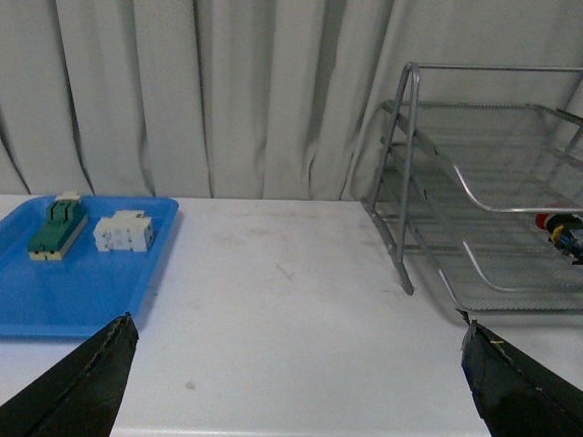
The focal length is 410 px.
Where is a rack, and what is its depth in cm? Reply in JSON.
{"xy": [512, 164], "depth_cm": 69.3}
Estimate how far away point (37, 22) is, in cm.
58.1
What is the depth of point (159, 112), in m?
0.650
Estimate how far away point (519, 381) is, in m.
0.079
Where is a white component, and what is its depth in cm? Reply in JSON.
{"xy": [127, 230], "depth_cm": 58.0}
